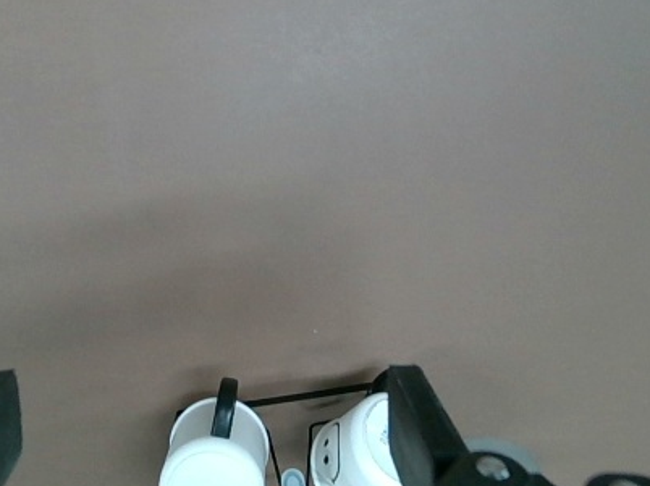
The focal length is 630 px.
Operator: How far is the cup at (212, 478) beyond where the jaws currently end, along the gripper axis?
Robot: 12.8 in.
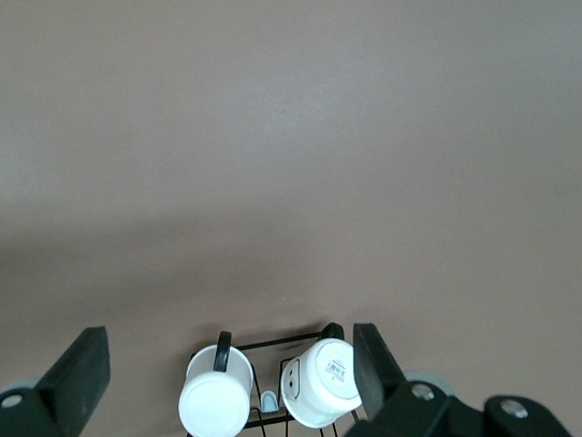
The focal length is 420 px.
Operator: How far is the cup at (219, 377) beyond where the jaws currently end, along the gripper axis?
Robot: 12.9 in.
